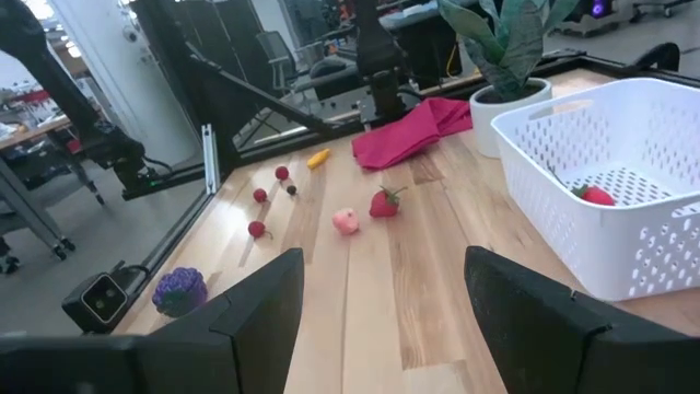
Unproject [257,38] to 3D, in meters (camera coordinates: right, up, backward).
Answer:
(-1.228, 2.101, -4.636)

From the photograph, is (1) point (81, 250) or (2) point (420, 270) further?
(1) point (81, 250)

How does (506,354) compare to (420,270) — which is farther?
(420,270)

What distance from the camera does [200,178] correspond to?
31.47 inches

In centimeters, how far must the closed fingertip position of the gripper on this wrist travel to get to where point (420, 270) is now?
23.4

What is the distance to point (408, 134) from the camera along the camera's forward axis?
0.57 m

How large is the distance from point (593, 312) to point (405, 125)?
22.03 inches

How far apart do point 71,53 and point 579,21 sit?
5.46m

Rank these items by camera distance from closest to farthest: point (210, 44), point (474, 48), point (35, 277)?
1. point (474, 48)
2. point (35, 277)
3. point (210, 44)

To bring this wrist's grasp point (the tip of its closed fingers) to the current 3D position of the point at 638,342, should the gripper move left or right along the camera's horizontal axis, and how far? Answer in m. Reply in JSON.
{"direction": "right", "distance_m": 0.031}

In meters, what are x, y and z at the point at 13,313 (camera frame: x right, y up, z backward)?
(-2.290, -0.777, -2.387)

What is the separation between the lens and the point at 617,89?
1.127 ft

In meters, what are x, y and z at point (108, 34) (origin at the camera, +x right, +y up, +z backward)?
(-2.456, 1.666, -3.557)

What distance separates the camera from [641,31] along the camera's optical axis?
3424 mm

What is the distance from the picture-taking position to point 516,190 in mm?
347

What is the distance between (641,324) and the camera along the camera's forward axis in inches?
2.37

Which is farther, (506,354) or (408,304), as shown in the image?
(408,304)

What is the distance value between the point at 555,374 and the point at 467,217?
322 mm

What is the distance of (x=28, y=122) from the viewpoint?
3.10 m

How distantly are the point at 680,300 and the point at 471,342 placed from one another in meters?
0.14

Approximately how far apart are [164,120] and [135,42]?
2.782 ft

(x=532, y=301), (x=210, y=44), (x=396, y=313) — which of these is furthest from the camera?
(x=210, y=44)

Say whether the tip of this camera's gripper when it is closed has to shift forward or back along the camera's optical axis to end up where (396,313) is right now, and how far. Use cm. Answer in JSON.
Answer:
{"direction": "forward", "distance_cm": 18.7}

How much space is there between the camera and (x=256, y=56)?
4.66 meters

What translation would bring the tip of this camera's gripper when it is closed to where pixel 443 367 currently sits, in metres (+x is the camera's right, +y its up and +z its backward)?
(0.053, -0.097, -0.134)

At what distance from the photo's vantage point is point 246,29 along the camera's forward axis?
14.799 ft

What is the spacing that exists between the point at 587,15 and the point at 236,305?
16.927 feet
